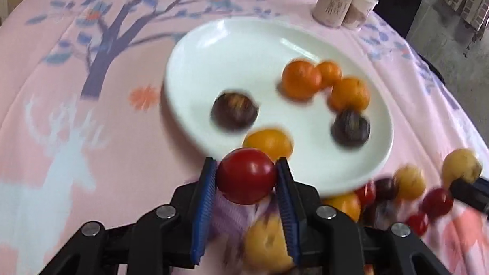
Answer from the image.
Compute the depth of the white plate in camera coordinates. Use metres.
0.309
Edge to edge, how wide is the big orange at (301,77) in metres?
0.045
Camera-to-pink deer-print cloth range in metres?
0.184
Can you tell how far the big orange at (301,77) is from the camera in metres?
0.260
